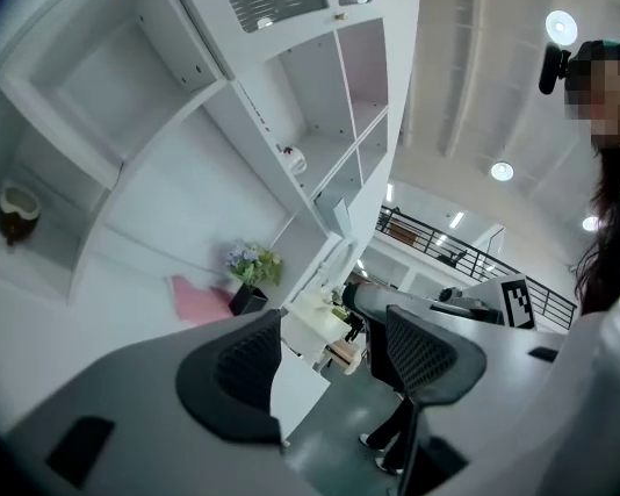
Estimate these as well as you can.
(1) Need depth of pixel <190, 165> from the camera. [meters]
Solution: 0.447
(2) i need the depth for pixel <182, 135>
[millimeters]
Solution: 380
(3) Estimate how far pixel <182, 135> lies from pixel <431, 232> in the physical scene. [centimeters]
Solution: 601.7
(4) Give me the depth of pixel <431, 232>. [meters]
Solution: 4.723
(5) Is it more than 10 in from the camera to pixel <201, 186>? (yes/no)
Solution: yes
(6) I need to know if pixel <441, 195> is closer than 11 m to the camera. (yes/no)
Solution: yes
